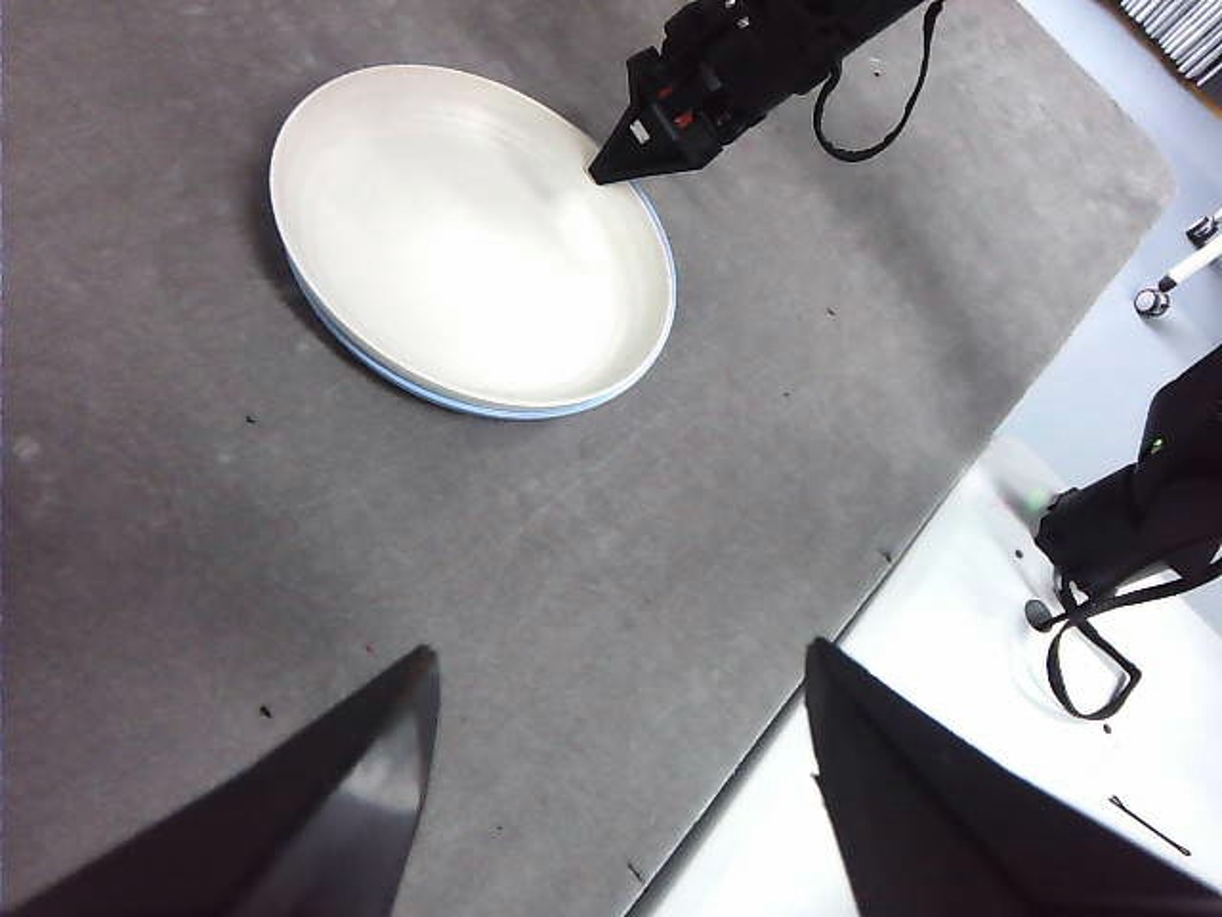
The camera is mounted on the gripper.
Q1. What's the camera depth reading for the white plate at 503,285?
A: 451 mm
B: 908 mm
A1. A: 451 mm

Q2. Tell me the width of the white plate at 503,285 in the real world.
A: 209 mm
B: 137 mm
A2. A: 209 mm

